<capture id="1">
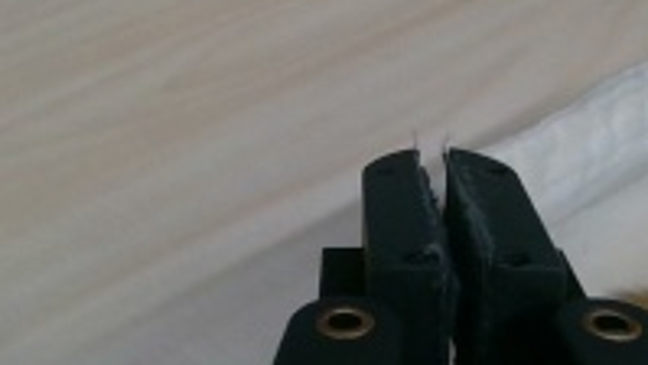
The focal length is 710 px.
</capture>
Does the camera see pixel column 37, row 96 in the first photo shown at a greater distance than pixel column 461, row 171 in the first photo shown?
yes
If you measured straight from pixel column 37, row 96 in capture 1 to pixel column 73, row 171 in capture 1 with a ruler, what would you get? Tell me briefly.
Approximately 3.0 cm.
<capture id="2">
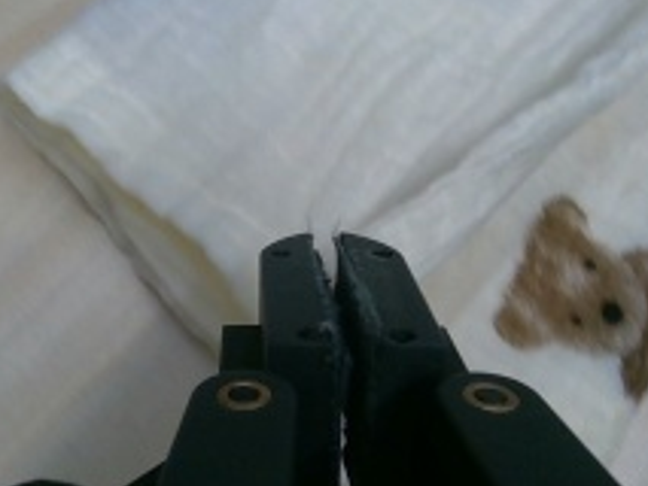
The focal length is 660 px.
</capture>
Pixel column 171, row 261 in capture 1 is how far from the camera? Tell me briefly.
Close to 19.0 cm.
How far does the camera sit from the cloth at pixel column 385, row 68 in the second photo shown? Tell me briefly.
Estimated at 17.0 cm.
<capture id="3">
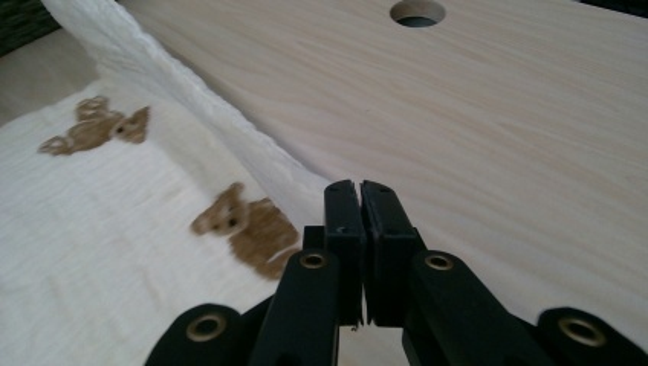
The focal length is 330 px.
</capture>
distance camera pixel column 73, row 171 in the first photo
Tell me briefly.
It's about 20.4 cm away.
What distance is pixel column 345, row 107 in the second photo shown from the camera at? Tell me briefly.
16.4 cm, roughly.
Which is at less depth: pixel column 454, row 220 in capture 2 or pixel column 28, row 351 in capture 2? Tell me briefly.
Looks like pixel column 28, row 351 in capture 2.
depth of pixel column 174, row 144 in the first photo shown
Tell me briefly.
21.0 cm.
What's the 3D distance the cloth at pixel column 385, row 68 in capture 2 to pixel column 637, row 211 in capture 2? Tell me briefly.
I'd say 7.0 cm.
